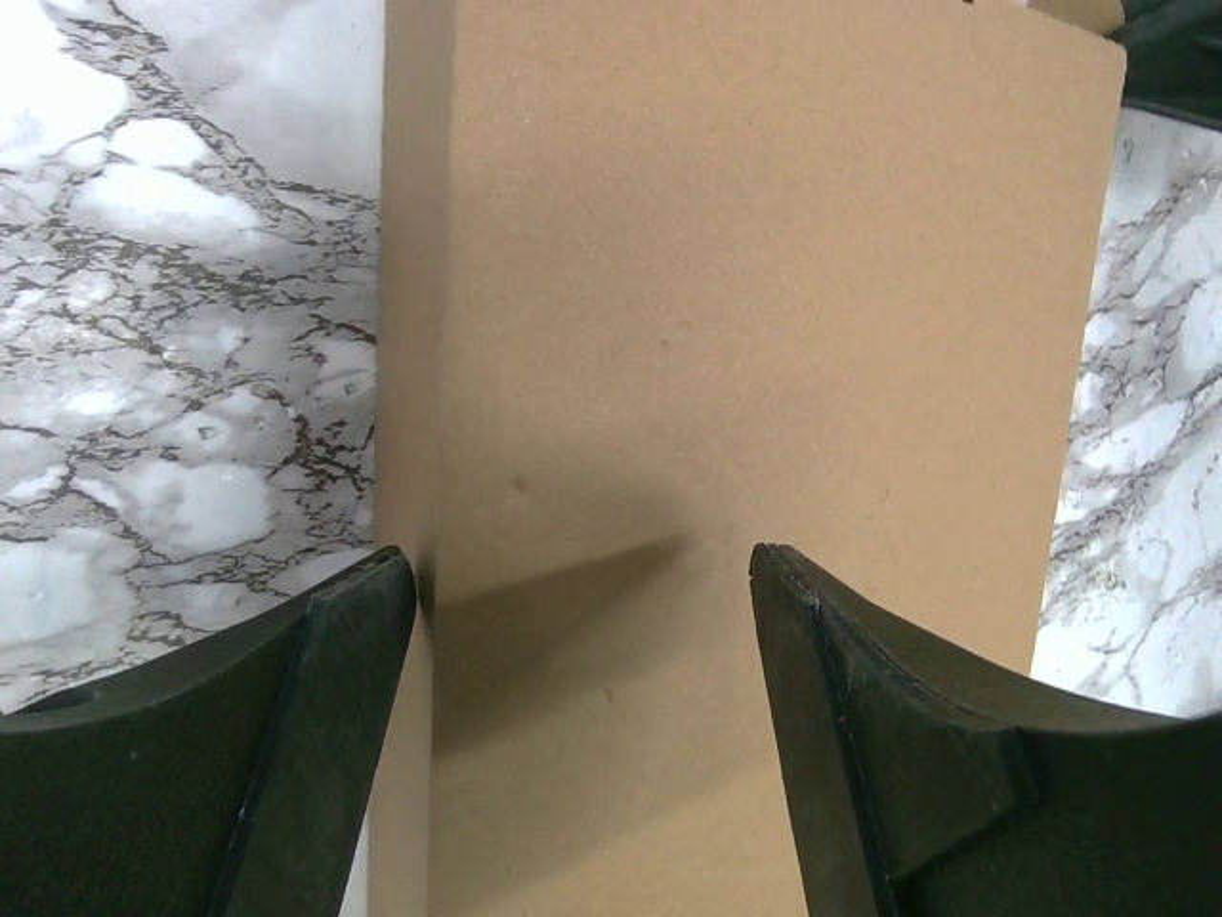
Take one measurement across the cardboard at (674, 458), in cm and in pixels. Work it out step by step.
Real size ≈ 18.8 cm
Edges: (379, 458), (1062, 458)
Size in pixels = 1062 - 379 = 683 px
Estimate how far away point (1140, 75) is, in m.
0.226
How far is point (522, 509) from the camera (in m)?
0.143
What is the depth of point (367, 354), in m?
0.187
